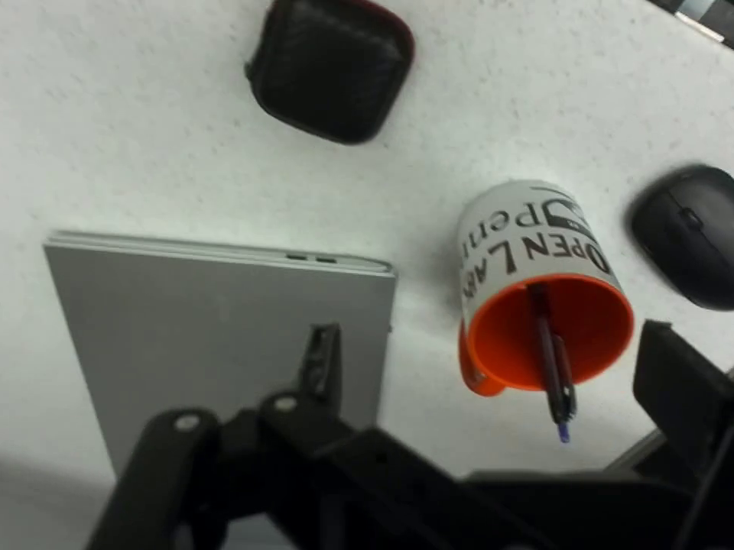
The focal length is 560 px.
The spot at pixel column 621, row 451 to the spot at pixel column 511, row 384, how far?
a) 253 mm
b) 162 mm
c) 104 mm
a)
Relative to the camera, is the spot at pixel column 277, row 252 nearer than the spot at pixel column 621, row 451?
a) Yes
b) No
a)
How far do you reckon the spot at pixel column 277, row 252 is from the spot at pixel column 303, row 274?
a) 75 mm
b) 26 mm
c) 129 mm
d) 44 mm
b)
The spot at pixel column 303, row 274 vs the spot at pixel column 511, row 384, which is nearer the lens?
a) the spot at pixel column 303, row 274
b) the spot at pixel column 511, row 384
b)
